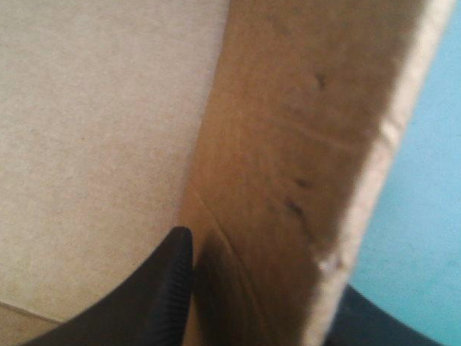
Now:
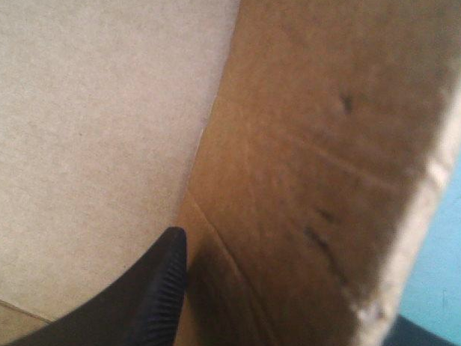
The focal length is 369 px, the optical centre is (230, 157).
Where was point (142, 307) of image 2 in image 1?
on the gripper
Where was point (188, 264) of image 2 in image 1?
moved
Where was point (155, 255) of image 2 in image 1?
on the gripper
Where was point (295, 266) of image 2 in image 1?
on the gripper
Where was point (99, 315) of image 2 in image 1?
on the gripper
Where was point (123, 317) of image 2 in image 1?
on the gripper
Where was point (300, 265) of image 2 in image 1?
on the gripper
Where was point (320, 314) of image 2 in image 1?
on the gripper
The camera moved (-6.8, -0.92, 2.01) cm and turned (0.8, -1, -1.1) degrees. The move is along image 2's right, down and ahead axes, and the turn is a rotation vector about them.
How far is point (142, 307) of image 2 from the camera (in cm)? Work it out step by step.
Match in image 1: it moves with the camera, so can't triangulate
Depth ≈ 7.4 cm
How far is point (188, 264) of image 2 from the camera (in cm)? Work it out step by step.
Match in image 1: it moved, so can't triangulate
Depth ≈ 12.8 cm
